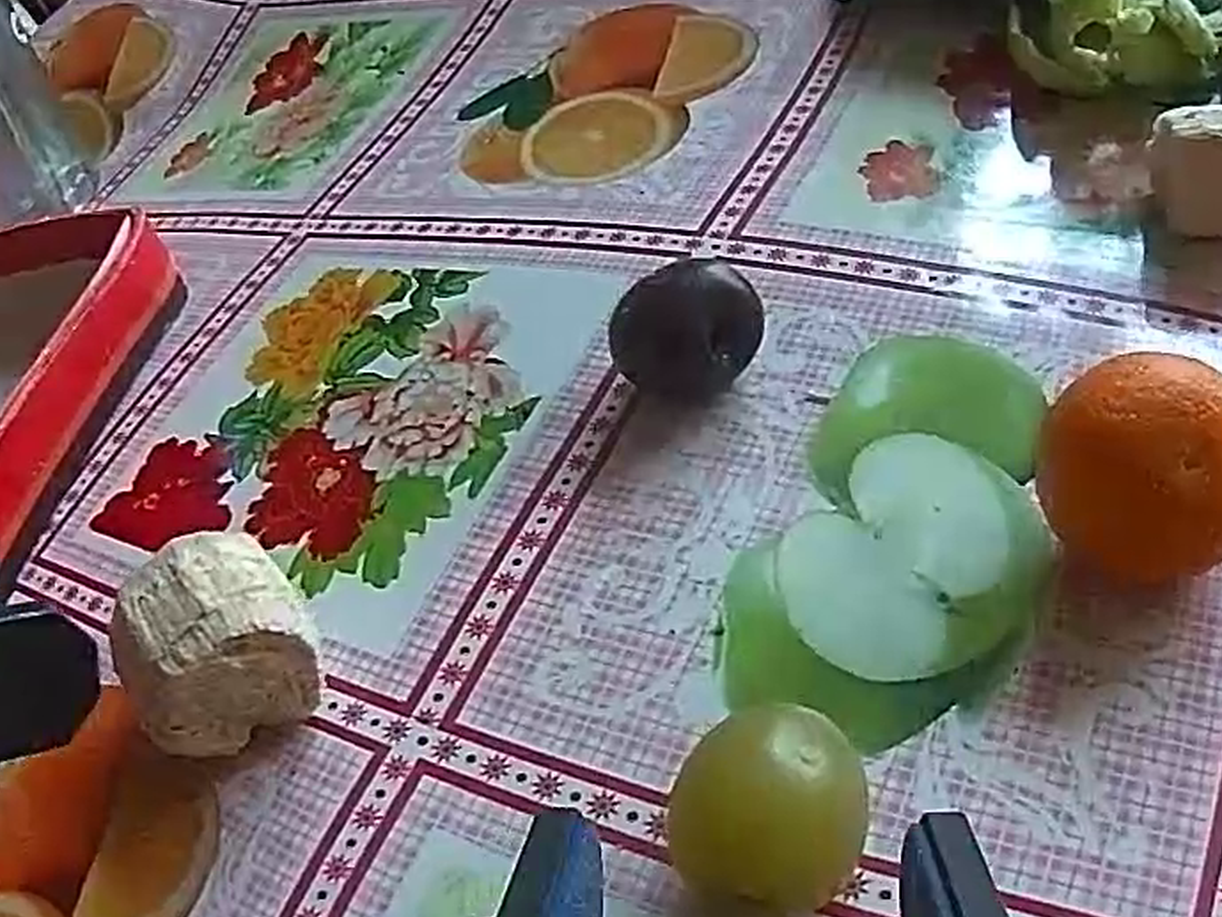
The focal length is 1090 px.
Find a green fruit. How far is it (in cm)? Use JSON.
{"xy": [763, 823], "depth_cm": 12.9}
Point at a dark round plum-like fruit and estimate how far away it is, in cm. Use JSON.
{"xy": [685, 327], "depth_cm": 19.0}
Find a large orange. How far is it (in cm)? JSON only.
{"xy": [1148, 454], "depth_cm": 14.6}
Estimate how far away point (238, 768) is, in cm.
16.8
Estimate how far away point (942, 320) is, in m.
0.206
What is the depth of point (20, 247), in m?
0.261
